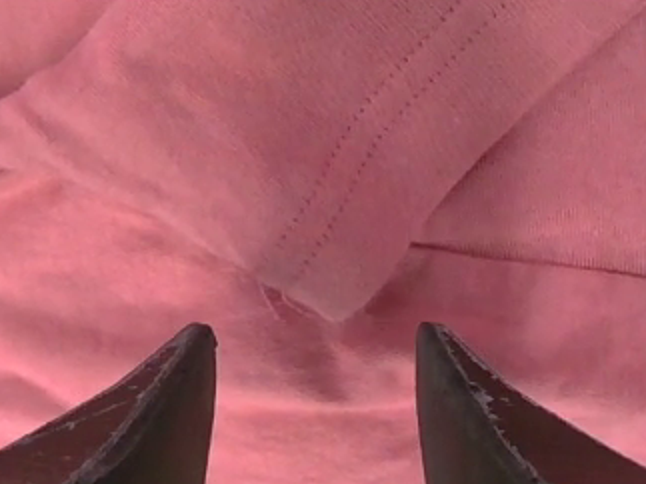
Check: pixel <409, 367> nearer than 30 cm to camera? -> yep
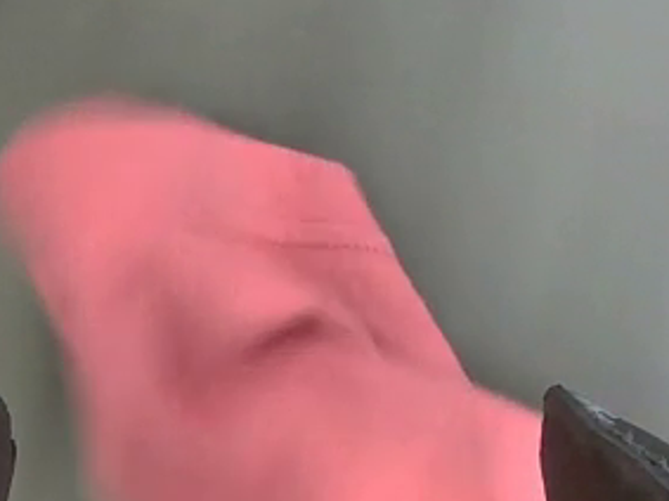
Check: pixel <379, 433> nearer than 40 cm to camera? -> yep
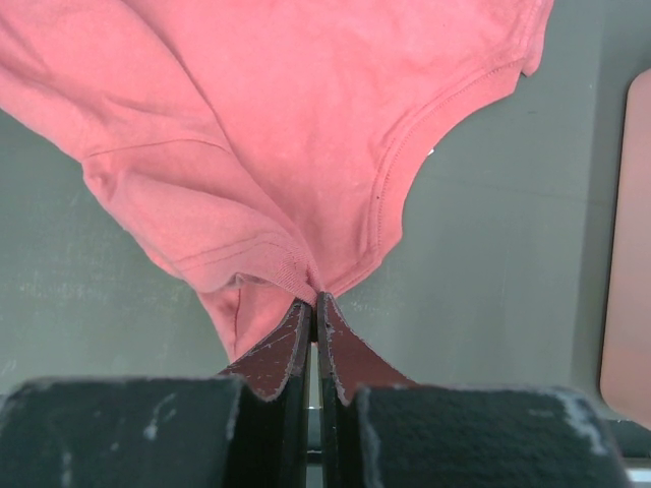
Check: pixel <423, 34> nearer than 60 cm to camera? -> yep
